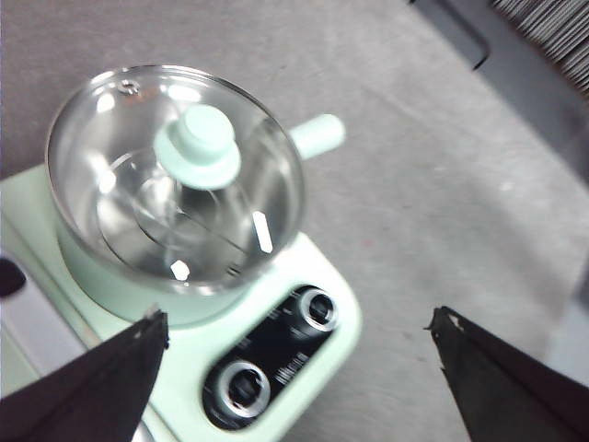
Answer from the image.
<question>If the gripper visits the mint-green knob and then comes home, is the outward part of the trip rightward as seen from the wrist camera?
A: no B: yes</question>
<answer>A</answer>
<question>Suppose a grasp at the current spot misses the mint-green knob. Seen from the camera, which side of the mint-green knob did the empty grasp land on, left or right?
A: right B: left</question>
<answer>A</answer>
